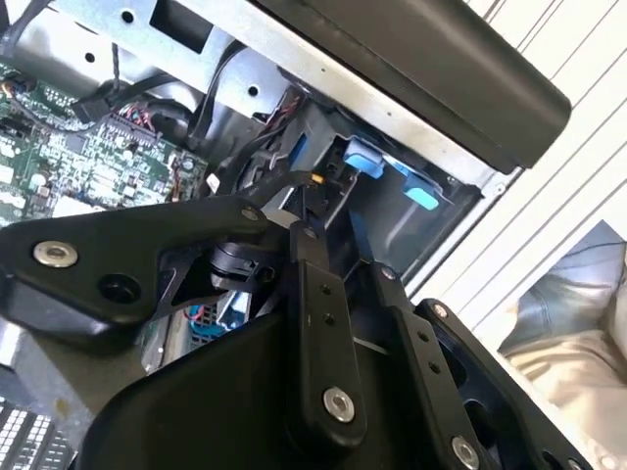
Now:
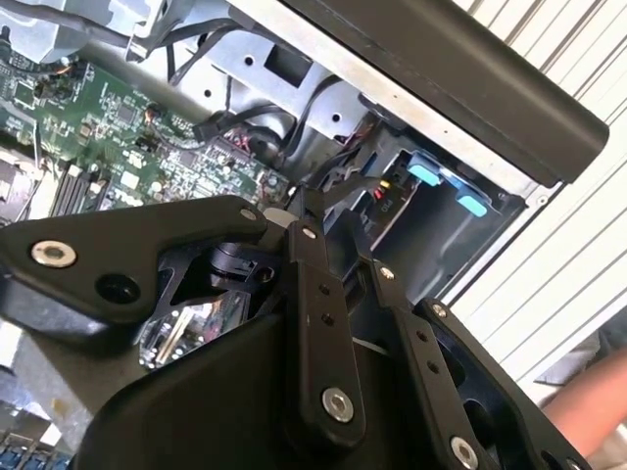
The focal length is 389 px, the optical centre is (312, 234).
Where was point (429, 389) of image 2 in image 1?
on the gripper
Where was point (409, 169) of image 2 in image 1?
[347, 160]
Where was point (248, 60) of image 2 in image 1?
[126, 15]
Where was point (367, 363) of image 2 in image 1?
on the gripper
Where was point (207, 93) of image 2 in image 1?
[89, 57]
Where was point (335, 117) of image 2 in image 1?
[252, 91]
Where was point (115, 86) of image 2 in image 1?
out of view
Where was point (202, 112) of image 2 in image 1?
[86, 81]
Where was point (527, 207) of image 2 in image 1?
[483, 197]
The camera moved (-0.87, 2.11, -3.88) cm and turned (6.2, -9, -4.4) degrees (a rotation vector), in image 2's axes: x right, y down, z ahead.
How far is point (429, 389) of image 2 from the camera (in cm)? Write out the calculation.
Match in image 1: it moves with the camera, so can't triangulate
Estimated depth: about 7.5 cm
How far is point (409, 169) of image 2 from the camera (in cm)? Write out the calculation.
Match in image 1: (347, 160)
Lens distortion: small
Without the rotation = (347, 160) rotated by (-6.2, 9, 4.4) degrees = (413, 207)
Shift in y = 207 - 169 = 38 px
Pixels from centre = 207 - 234 = -27 px
Depth = (focal length * move down - pixels from centre * move ahead) / shift = (389 * 2.11 - (-27) * (-3.88)) / 38 = (820.79 - 104.76) / 38 = 716.03 / 38 = 18.8 cm
